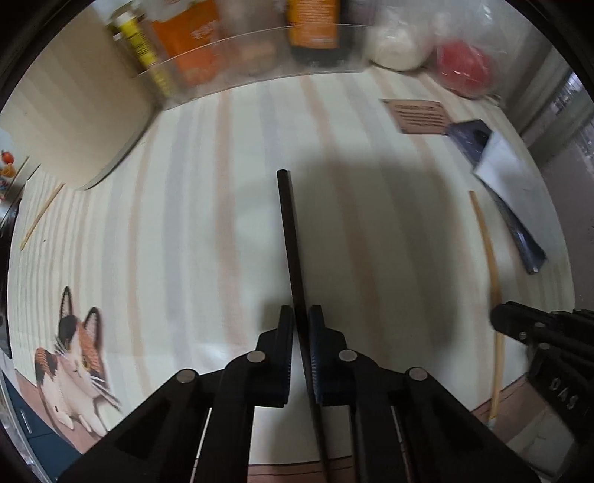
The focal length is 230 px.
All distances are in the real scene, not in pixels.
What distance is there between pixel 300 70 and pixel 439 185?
17.5 cm

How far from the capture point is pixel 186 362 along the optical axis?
0.450 feet

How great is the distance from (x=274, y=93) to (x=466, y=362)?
0.292m

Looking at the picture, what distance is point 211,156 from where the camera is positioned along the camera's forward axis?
174 mm

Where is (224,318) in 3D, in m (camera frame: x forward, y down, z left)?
(0.144, 0.044, 0.050)

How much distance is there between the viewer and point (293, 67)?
172mm

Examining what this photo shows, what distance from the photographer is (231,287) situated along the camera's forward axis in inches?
5.84

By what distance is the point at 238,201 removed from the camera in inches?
6.40

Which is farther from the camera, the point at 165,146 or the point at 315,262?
the point at 165,146

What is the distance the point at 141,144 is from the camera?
18.7cm

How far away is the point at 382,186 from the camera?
16.0cm

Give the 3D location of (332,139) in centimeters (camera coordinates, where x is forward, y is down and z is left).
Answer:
(17.2, -9.5, -2.8)

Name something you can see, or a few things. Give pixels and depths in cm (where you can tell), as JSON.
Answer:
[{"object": "beige box", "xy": [74, 123]}, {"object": "wooden chopstick", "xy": [490, 260], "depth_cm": 13.5}, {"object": "striped tablecloth", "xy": [186, 208], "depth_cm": 16.4}, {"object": "black chopstick", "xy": [290, 238], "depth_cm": 14.9}]

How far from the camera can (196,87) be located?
17.2cm

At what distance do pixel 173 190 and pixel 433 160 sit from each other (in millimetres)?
228

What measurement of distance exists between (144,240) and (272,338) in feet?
0.471

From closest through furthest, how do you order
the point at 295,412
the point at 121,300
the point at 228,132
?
the point at 295,412 < the point at 121,300 < the point at 228,132

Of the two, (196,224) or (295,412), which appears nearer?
(295,412)
